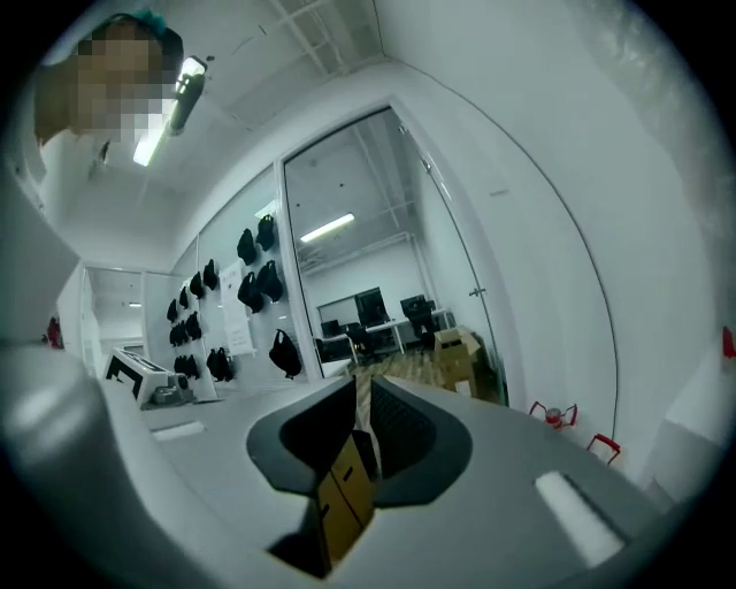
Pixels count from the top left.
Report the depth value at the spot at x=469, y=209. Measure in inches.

25.4 inches

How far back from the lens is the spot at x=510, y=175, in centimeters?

52.4 centimeters

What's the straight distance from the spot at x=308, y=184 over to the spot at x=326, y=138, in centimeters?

233.1 centimeters

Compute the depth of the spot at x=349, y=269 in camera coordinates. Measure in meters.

4.719 meters

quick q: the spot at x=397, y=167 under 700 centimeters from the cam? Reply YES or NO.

YES

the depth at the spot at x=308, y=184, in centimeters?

295.6 centimeters

